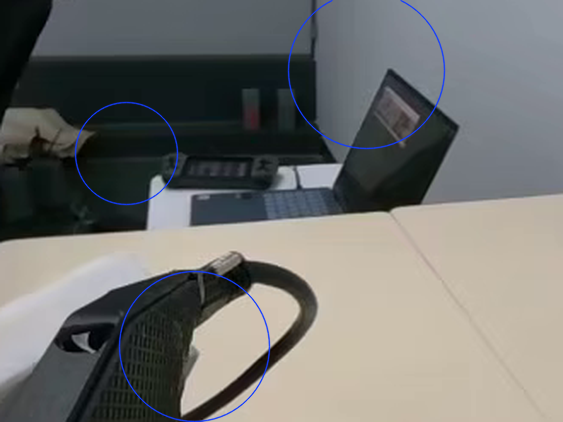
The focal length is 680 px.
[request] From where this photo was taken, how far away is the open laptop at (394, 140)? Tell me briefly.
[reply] About 95.7 cm.
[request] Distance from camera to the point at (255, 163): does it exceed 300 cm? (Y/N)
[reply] N
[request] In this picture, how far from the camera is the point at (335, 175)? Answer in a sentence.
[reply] I'd say 121.3 cm.
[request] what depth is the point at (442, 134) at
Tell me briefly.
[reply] Estimated at 84.8 cm.
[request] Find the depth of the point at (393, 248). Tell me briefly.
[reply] About 64.8 cm.
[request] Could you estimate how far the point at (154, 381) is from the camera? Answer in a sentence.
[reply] The depth is 8.4 cm.
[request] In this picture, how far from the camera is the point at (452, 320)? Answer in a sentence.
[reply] I'd say 52.6 cm.
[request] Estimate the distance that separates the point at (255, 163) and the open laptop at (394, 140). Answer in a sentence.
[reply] It's about 30.8 cm.
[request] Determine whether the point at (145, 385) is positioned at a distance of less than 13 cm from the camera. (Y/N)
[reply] Y
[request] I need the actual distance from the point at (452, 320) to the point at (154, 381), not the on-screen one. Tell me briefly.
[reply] Roughly 47.3 cm.
